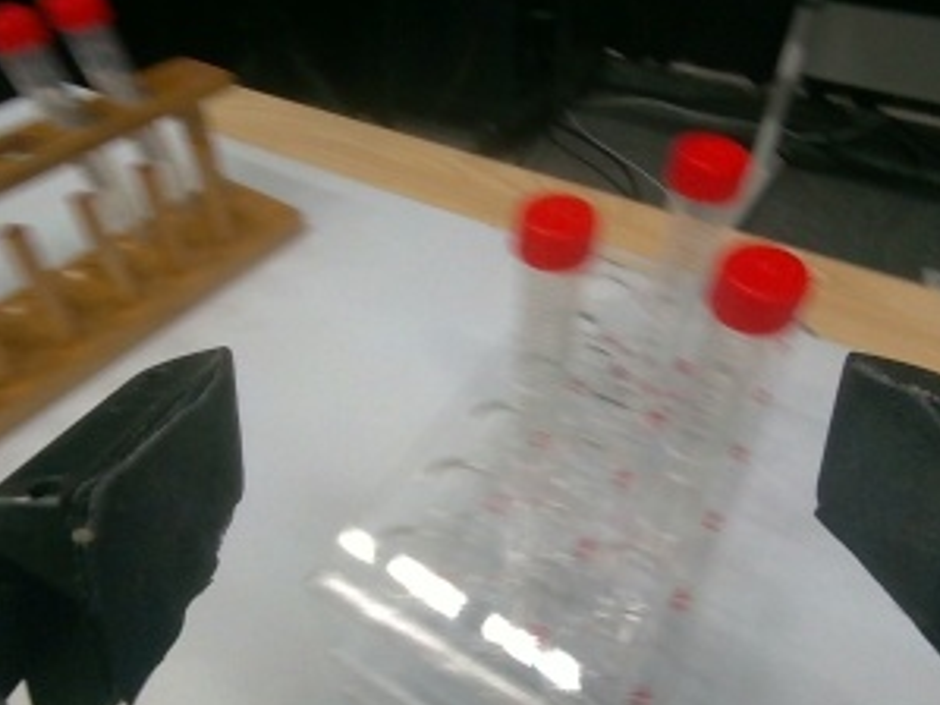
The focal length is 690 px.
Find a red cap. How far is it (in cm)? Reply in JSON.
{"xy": [558, 228], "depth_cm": 16.1}
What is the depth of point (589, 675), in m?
0.143
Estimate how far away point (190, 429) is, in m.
0.078
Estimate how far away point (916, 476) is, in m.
0.074
